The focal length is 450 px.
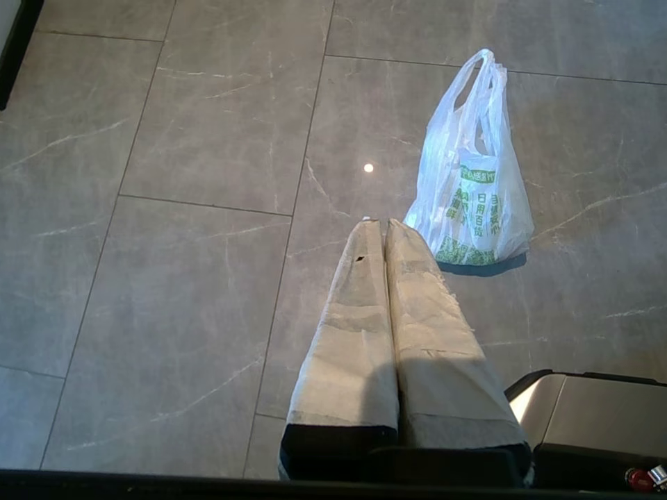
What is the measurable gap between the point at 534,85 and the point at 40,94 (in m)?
1.171

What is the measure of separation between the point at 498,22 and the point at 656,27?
350 millimetres

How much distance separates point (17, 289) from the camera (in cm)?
97.8

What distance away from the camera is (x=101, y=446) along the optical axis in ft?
2.873

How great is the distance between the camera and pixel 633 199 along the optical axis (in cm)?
91.4

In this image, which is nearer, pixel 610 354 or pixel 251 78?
pixel 610 354

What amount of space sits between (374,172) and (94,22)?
2.679 ft

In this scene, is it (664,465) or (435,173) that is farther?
(435,173)

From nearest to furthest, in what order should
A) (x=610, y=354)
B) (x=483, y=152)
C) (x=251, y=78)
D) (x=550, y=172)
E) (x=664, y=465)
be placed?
(x=664, y=465) → (x=483, y=152) → (x=610, y=354) → (x=550, y=172) → (x=251, y=78)

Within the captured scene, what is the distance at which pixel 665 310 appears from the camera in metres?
0.848

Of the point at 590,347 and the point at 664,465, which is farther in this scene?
the point at 590,347

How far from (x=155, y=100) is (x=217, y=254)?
418mm

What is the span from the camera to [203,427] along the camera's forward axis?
0.869 meters

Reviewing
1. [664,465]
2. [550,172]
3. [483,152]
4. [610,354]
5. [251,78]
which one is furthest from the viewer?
[251,78]

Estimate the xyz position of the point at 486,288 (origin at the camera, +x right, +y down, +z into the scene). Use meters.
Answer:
(0.308, 0.078, 0.899)

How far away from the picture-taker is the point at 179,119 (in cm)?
105.1

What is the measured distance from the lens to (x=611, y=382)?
0.587m

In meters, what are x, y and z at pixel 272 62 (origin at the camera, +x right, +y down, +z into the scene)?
(-0.144, -0.443, 1.068)

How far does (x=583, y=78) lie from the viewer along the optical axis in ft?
3.257

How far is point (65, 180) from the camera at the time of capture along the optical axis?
1.036 meters

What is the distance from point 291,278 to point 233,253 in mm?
137

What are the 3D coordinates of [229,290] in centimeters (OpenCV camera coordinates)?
(-21.7, 8.5, 94.0)

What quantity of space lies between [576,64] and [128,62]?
1.053 m
